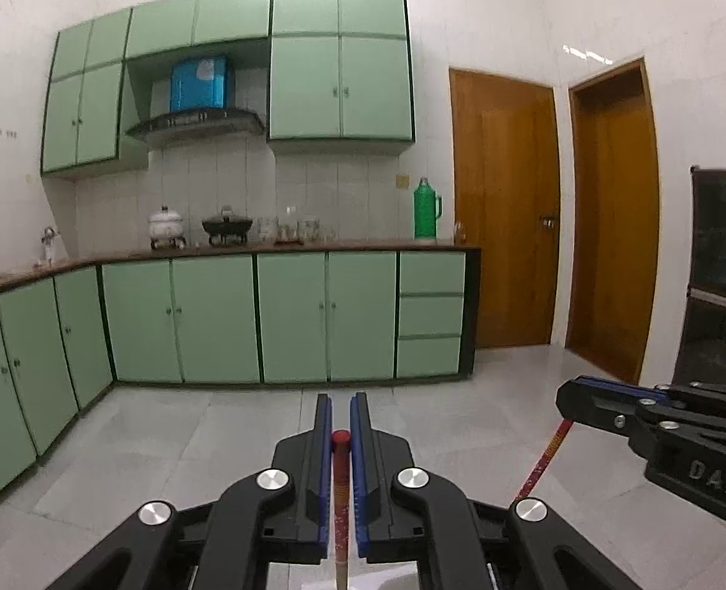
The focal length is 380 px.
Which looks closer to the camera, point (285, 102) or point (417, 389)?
point (285, 102)

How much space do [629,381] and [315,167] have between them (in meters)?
2.441

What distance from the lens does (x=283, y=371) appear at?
2.022 metres

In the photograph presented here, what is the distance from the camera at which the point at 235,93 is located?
2.178m

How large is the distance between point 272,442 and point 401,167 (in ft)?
6.011

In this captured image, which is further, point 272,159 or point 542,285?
point 542,285

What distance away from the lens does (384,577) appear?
0.258 metres

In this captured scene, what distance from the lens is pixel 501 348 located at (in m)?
2.726

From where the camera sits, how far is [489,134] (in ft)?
7.956

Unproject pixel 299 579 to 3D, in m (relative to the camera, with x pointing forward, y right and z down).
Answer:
(0.786, -0.154, 0.745)

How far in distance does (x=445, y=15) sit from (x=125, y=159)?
7.888 feet

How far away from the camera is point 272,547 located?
0.061m

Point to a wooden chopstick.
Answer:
[341,535]

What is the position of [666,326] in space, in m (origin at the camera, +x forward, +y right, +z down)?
(1.636, 1.714, 0.160)

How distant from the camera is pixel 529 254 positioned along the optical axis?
263.5 cm

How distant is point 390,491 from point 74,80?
275.0 centimetres

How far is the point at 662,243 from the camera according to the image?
5.438 ft
